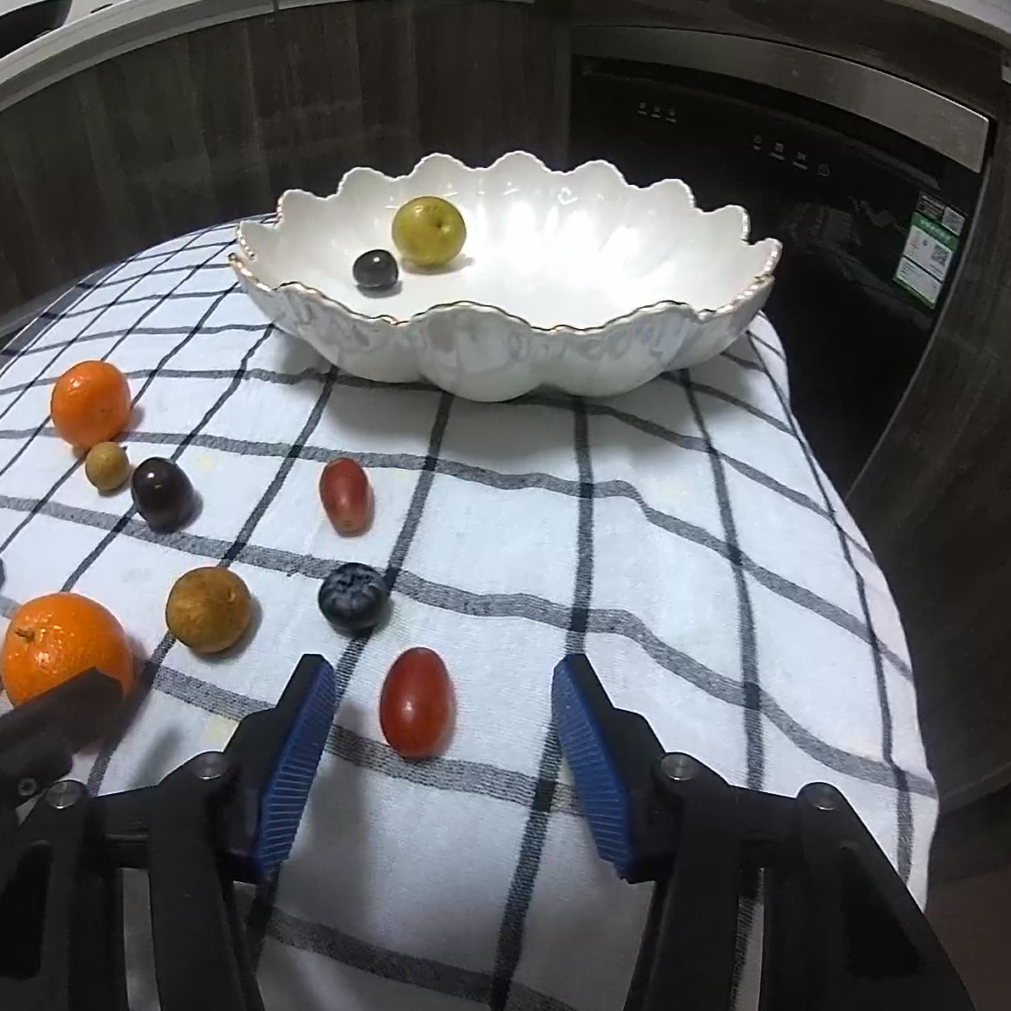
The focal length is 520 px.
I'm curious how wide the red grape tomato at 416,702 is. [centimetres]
2.0 centimetres.
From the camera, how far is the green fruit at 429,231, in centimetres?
28.6 centimetres.
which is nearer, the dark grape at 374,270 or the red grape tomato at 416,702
The red grape tomato.
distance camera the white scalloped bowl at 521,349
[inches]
6.3 inches.
